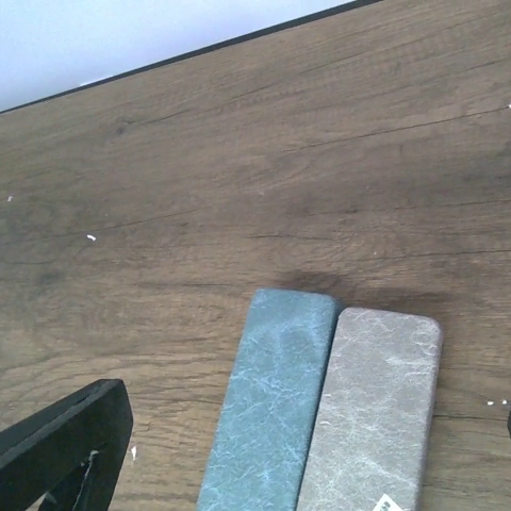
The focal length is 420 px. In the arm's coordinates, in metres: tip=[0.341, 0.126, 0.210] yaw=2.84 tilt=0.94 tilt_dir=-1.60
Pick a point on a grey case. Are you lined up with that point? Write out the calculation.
Grey case: at (371, 433)
Where the gripper would land, going straight down: (418, 436)
Gap right in the picture ≈ -0.027 m
Gap up in the picture ≈ 0.001 m
Picture right, in the arm's axes = (cos(yaw), sin(yaw)) = (cos(2.84), sin(2.84)) = (-0.955, 0.297)
Picture up, in the arm's axes = (-sin(yaw), cos(yaw)) = (-0.297, -0.955)
Move = gap right × picture right + gap up × picture up = -0.027 × (-0.955, 0.297) + 0.001 × (-0.297, -0.955) = (0.025, -0.009) m
Target = tip + move = (0.341, 0.126) + (0.025, -0.009) = (0.366, 0.117) m
Length of the move = √(0.025² + (-0.009)²) = 0.027 m
Lined up (within 0.02 m)? 0.027 ≥ 0.02, so no
